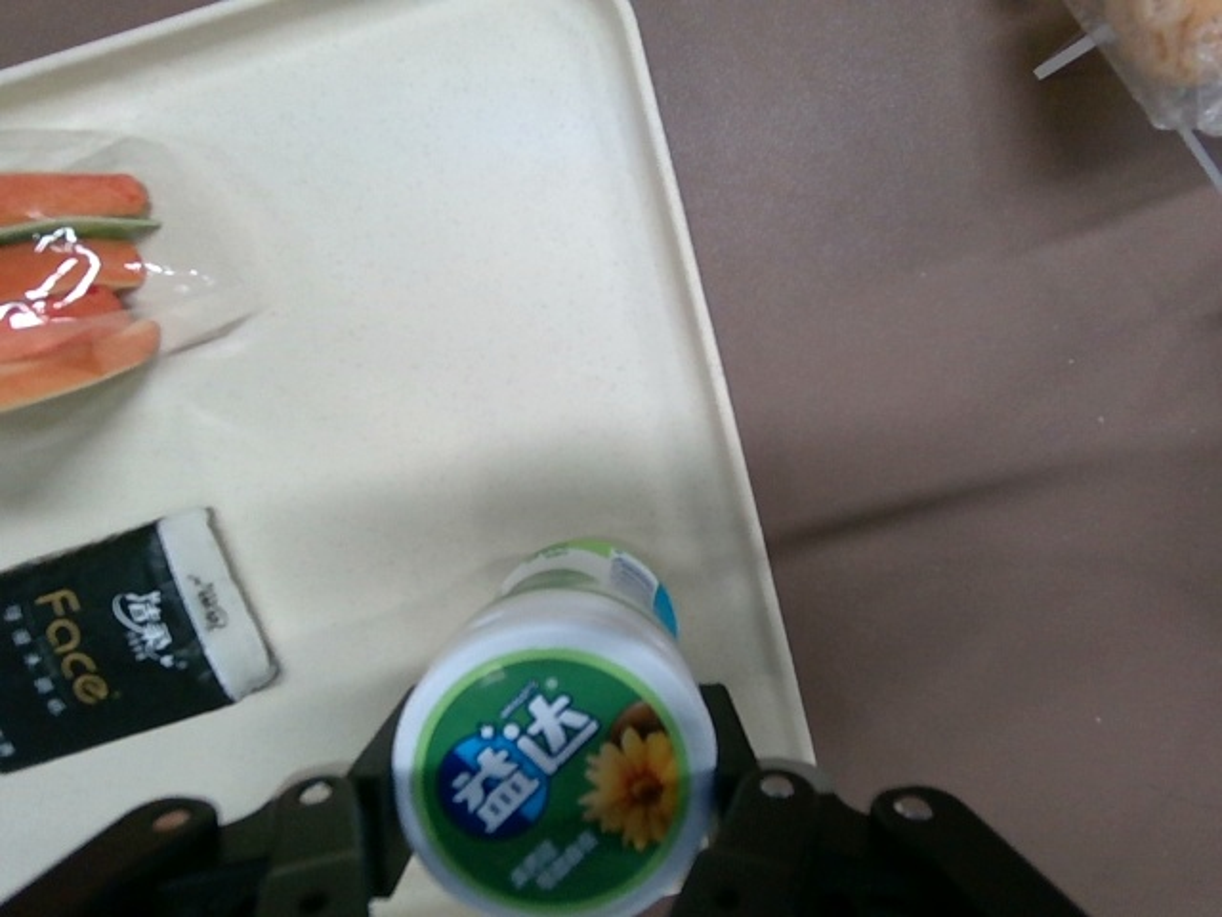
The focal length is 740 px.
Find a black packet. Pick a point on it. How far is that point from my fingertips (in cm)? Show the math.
Where the fingertips would meet: pixel (573, 712), depth ≈ 15.5 cm
Black packet: pixel (119, 633), depth ≈ 19.1 cm
Ahead = object depth - fingertip depth = 19.1 - 15.5 = 3.6 cm
Right of the fingertips ≈ -12.1 cm
Down from the fingertips ≈ -0.8 cm
Straight-line distance = √(ahead² + right² + down²) = √(3.6² + (-12.1)² + (-0.8)²) = 12.6 cm
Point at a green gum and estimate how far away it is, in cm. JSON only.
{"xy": [548, 759], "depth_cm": 12.3}
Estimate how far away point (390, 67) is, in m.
0.19
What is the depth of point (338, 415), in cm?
20.9
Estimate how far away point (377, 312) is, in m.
0.20
